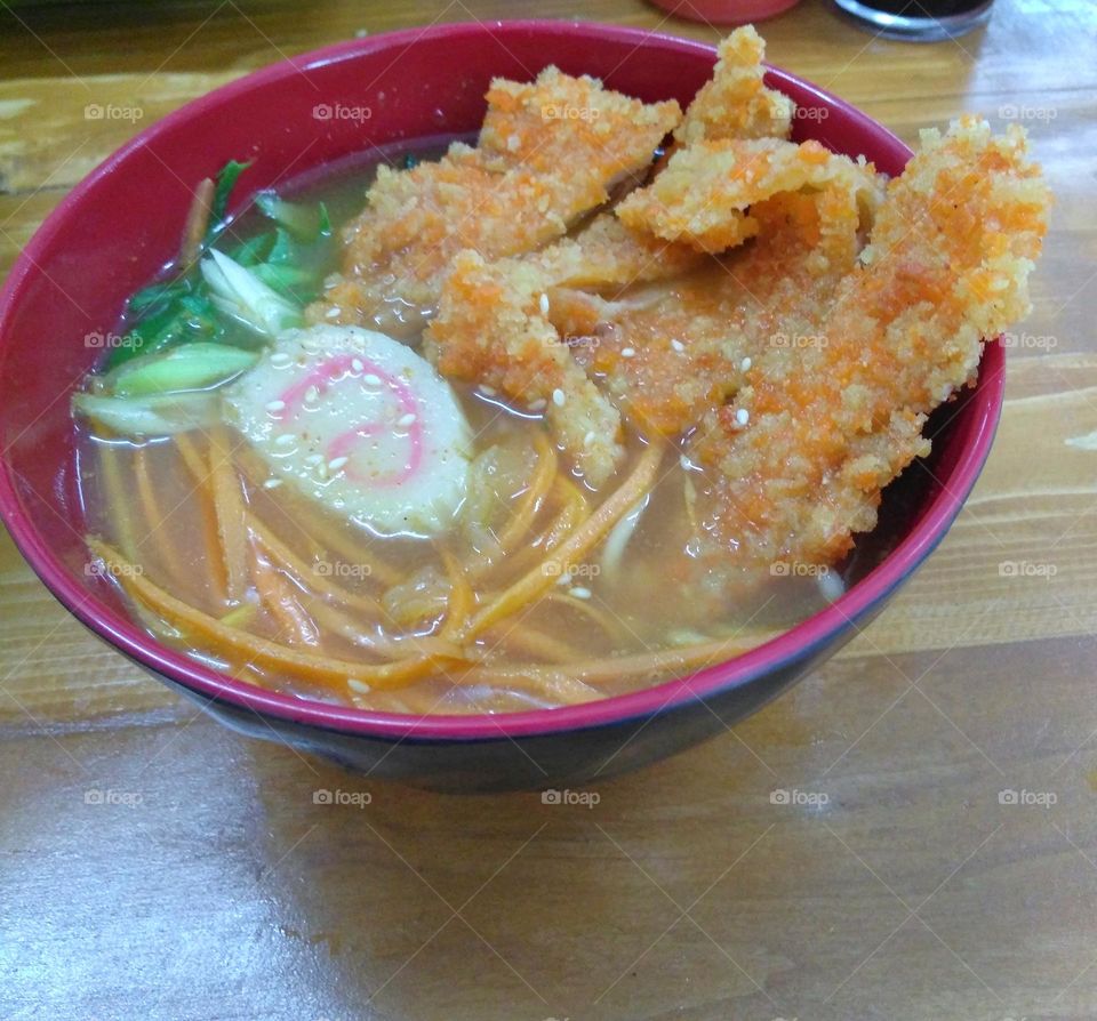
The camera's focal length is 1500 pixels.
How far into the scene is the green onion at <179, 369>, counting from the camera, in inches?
Depth: 11.9 in.

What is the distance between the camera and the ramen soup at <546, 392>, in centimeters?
Roughly 29.5 cm.

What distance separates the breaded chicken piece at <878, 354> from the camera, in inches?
10.5 in.

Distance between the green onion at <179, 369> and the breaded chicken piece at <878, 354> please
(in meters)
About 0.138 m, straight-line.

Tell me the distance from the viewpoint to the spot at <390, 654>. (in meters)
It's 0.265 m away.

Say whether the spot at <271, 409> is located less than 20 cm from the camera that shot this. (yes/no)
No

